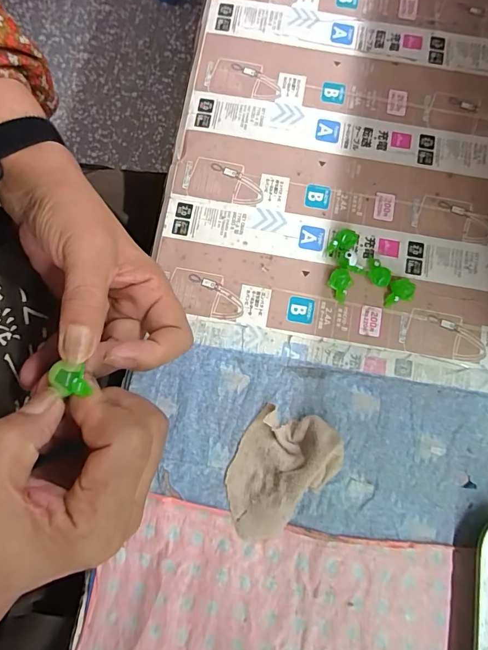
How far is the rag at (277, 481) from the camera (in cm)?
28.1
